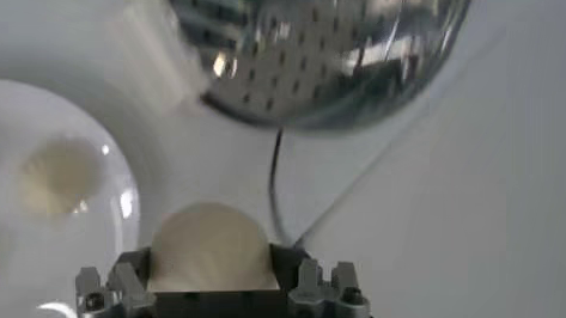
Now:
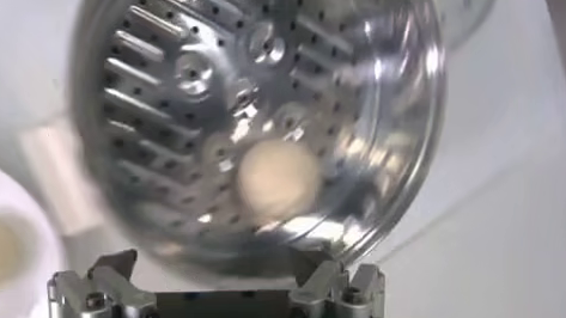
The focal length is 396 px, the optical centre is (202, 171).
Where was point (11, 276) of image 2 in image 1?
[84, 198]
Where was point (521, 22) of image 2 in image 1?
out of view
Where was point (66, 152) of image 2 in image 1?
[152, 27]
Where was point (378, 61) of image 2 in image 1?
out of view
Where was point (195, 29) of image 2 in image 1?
out of view
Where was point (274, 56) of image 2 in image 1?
out of view
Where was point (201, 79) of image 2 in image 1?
out of view
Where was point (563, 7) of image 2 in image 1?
out of view
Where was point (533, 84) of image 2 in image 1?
out of view
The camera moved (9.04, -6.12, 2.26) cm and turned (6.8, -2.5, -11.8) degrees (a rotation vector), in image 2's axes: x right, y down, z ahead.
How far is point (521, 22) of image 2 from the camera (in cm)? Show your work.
Same point in image 1: out of view, so can't triangulate
Depth by eye ≈ 61.8 cm
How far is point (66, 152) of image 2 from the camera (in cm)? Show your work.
Same point in image 1: (152, 27)
Lens distortion: small
With the camera's turn undone = (152, 27) rotated by (-6.8, 2.5, 11.8) degrees = (195, 73)
Shift in x = 195 - 66 = 129 px
Pixels from centre = 195 - 202 = -7 px
Depth = (focal length * move right - pixels from centre * move ahead) / shift = (396 * 9.04 - (-7) * 2.26) / 129 = (3579.84 - (-15.82)) / 129 = 3595.66 / 129 = 27.9 cm
